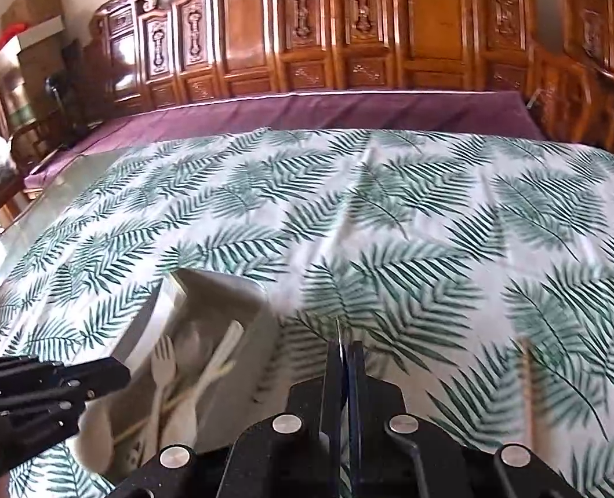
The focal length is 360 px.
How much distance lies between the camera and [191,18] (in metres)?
1.229

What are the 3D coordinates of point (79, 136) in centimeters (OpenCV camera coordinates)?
(-117.2, -58.0, 149.2)

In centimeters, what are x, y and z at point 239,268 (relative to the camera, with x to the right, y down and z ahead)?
(-7.8, 2.2, 40.4)

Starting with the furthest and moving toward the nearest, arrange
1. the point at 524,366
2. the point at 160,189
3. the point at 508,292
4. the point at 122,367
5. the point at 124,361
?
the point at 160,189 > the point at 508,292 > the point at 124,361 > the point at 524,366 > the point at 122,367

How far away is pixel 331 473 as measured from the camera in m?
0.066

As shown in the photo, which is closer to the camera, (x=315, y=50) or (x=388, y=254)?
(x=388, y=254)

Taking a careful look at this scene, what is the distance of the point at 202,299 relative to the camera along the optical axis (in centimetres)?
35.2

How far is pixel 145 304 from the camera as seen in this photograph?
1.026 ft

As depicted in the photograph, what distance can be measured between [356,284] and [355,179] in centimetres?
19.8

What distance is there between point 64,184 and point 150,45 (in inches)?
38.07

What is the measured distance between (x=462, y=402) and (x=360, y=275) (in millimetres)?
167

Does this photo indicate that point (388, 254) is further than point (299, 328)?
Yes

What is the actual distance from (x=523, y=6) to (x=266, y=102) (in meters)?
0.949

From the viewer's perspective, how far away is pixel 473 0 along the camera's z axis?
2.835ft

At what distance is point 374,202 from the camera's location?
1.479 feet

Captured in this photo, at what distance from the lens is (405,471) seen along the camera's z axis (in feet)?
0.213

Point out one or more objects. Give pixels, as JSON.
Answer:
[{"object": "tray", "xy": [253, 321]}]

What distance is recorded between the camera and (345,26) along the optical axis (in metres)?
1.067
